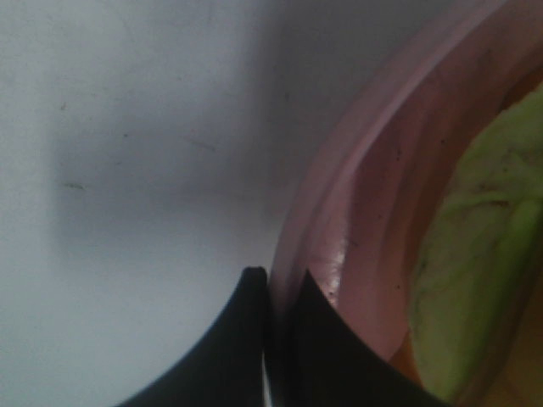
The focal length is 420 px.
From the viewpoint, the surface at 30,305 is farther than the surface at 226,19 by approximately 2.1 centimetres.
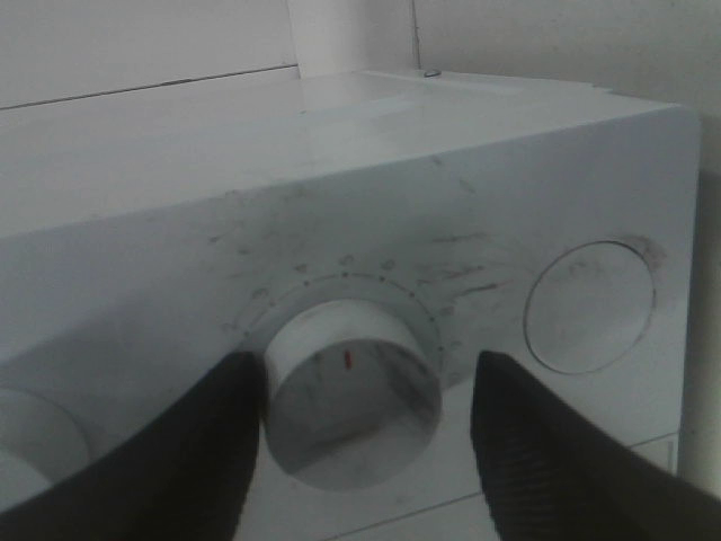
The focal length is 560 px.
From the viewpoint, the round button near 588,304 is farther than the surface at 305,340 by approximately 2.5 centimetres.
